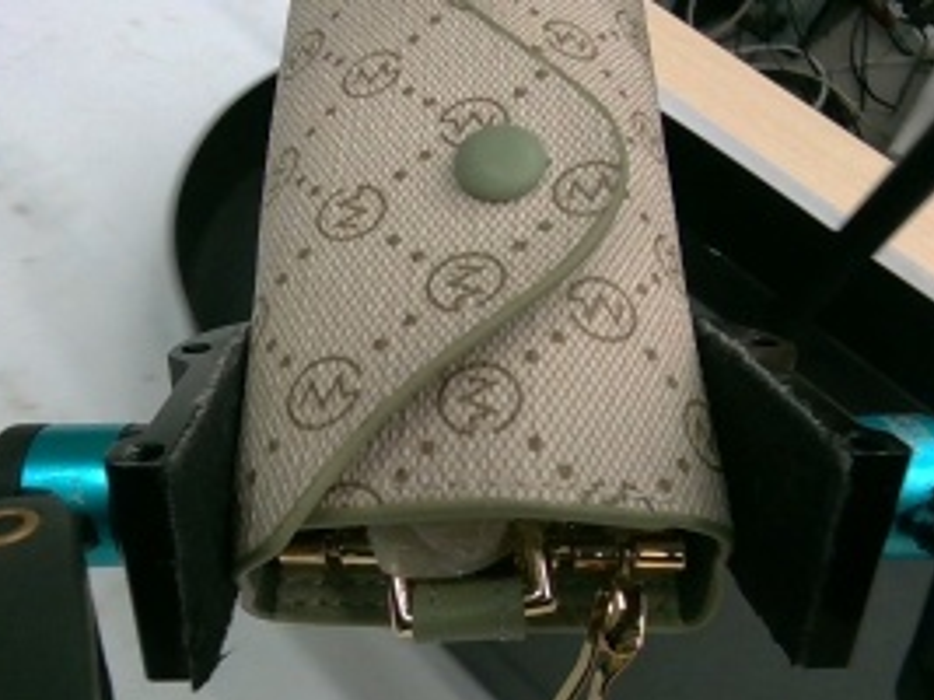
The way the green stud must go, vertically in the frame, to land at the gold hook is down.
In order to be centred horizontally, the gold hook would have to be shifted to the left.
